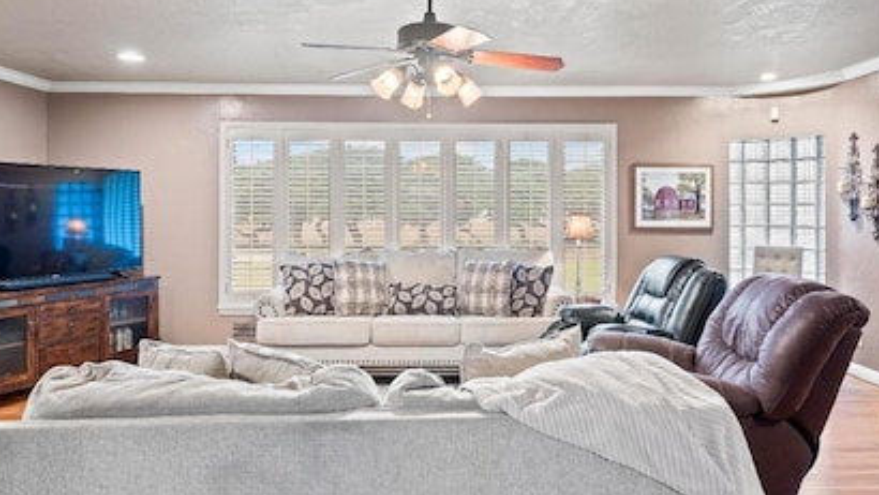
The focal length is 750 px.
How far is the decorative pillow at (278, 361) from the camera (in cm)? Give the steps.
Edges: (226, 347), (320, 367)
Actual span ~ 27.6 cm
Span in the image = sqrt((320 - 226)**2 + (367 - 347)**2) = 96 px
Distance from the camera = focal length * actual span / span in the image = 750 * 27.6 / 96 = 215.6 cm
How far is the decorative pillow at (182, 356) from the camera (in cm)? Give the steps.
Edges: (137, 354), (227, 362)
Actual span ~ 26.5 cm
Span in the image = sqrt((227 - 137)**2 + (362 - 354)**2) = 90 px
Distance from the camera = focal length * actual span / span in the image = 750 * 26.5 / 90 = 220.8 cm
